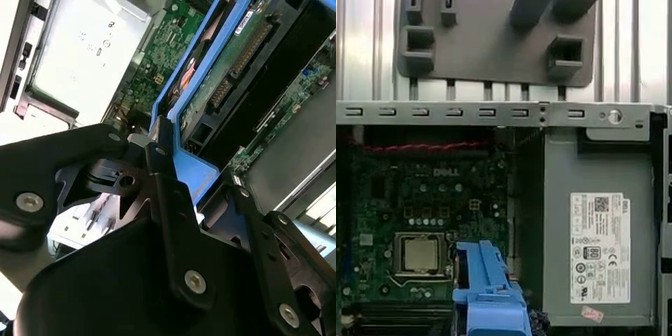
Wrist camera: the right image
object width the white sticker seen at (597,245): 42 millimeters.
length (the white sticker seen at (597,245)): 78 millimeters.
